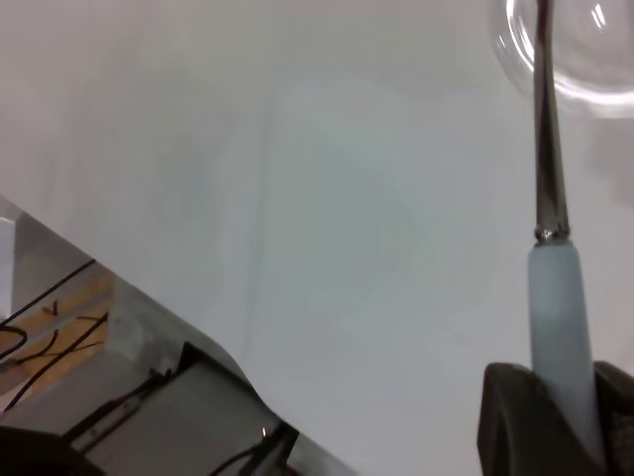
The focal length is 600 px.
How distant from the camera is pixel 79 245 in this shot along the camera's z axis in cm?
42.5

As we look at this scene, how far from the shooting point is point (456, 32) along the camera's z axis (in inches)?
9.78

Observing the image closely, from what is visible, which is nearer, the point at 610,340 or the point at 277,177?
the point at 610,340

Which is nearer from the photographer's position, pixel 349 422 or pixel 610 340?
pixel 610 340

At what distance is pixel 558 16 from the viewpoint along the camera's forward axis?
0.229 m

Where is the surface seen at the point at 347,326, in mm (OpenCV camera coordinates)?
(20, 47, 340)

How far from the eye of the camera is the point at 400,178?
0.287m

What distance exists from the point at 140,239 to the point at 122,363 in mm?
541

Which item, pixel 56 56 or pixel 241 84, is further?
pixel 56 56

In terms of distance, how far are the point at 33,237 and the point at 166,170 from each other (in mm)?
781

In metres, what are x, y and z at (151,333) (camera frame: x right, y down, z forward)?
(-0.221, 0.125, 0.835)

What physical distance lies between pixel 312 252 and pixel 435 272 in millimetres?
69

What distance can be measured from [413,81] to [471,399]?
0.167 meters

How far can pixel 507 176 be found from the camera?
262 millimetres

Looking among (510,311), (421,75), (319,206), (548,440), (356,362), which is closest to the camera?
(548,440)

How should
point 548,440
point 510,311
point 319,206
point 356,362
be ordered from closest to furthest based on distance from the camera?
point 548,440 < point 510,311 < point 319,206 < point 356,362

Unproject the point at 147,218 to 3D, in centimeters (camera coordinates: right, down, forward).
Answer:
(-10.4, -1.6, 38.2)

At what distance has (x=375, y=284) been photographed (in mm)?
318

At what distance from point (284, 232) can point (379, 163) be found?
0.240ft

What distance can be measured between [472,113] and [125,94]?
200 mm

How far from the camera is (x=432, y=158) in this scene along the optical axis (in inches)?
10.83

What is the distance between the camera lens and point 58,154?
397mm

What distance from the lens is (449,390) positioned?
0.323m
